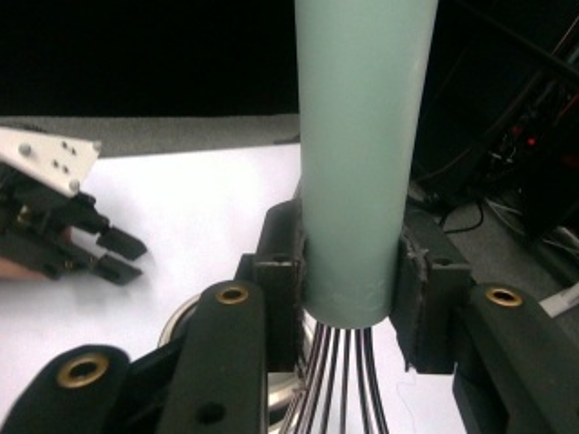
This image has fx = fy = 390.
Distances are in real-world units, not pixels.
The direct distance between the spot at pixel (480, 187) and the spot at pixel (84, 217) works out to 1.77 m.
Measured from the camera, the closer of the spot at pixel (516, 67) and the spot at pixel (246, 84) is the spot at pixel (516, 67).
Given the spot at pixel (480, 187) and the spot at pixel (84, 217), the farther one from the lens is the spot at pixel (480, 187).
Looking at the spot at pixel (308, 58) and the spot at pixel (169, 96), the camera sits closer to the spot at pixel (308, 58).
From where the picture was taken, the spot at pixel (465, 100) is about 1.43 m away.
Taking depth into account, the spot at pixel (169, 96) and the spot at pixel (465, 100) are 1.09 m apart.
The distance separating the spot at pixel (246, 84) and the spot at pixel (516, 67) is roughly 0.95 m.
